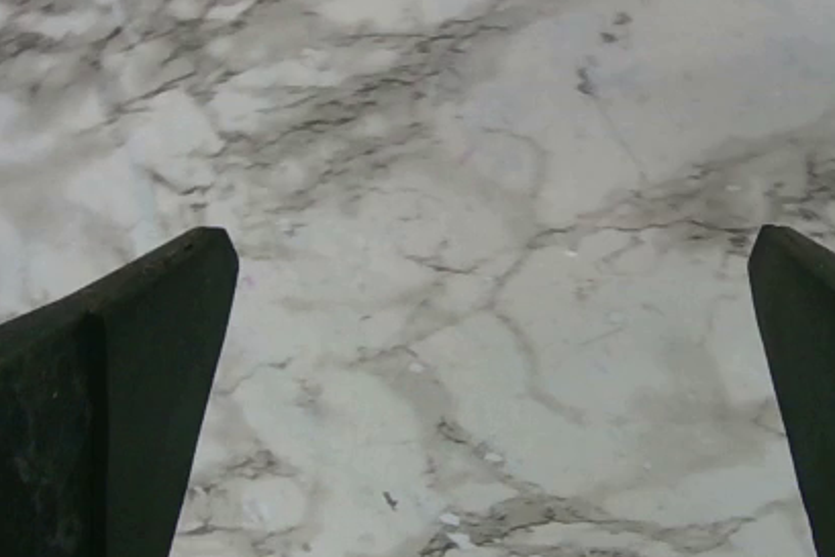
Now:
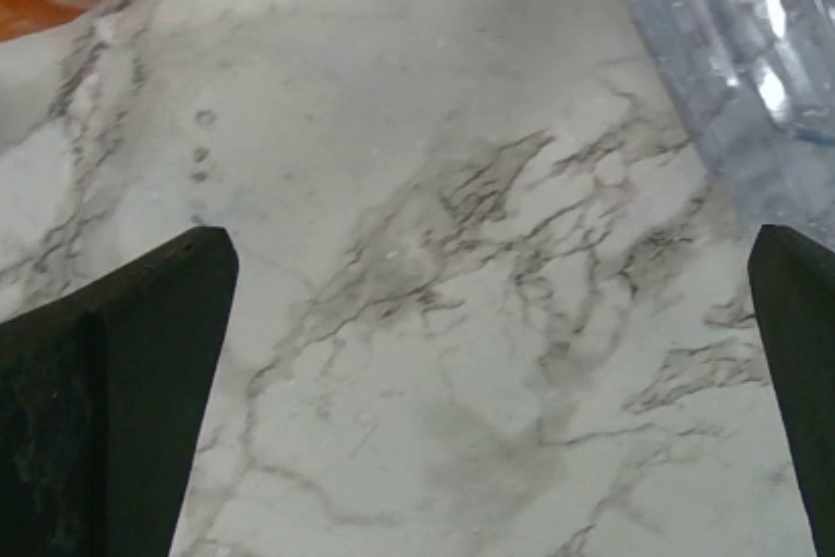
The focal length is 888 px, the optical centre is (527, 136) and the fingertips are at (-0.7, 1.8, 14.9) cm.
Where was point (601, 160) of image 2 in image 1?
out of view
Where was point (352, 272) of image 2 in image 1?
[687, 185]
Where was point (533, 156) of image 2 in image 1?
out of view
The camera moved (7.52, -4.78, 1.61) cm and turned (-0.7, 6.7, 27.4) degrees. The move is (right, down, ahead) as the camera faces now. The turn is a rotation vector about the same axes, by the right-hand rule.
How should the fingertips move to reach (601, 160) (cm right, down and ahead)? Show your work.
Match in image 1: out of view, so can't triangulate
Estimated depth ≈ 26.2 cm
Right of the camera = (x - centre x) × depth / focal length = (601 - 527) × 26.2 / 888 = 2.2 cm
Down from the camera = (y - centre y) × depth / focal length = (160 - 136) × 26.2 / 888 = 0.7 cm
From the fingertips = (right, down, depth) - fingertips = (2.2, 0.7, 26.2) - (-0.7, 1.8, 14.9) = (2.9, -1.1, 11.3) cm
Is that point where the fingertips would close? no
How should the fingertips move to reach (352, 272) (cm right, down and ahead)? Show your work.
Match in image 1: (687, 185)
Lens distortion: small
With the camera's turn undone = (687, 185) rotated by (0.7, -6.7, -27.4) degrees = (587, 120)
Parallax in x = 587 - 352 = 235 px
Pixels from centre = 587 - 527 = 60 px
Depth = (focal length × move right - pixels from centre × move ahead) / parallax = (888 × 7.52 - 60 × 1.61) / 235 = (6677.76 - 96.6) / 235 = 6581.16 / 235 = 28.0 cm
Right of the camera = (x - centre x) × depth / focal length = (352 - 527) × 28.0 / 888 = -5.5 cm
Down from the camera = (y - centre y) × depth / focal length = (272 - 136) × 28.0 / 888 = 4.3 cm
From the fingertips = (right, down, depth) - fingertips = (-5.5, 4.3, 28.0) - (-0.7, 1.8, 14.9) = (-4.8, 2.5, 13.1) cm
Is that point where the fingertips would close? no
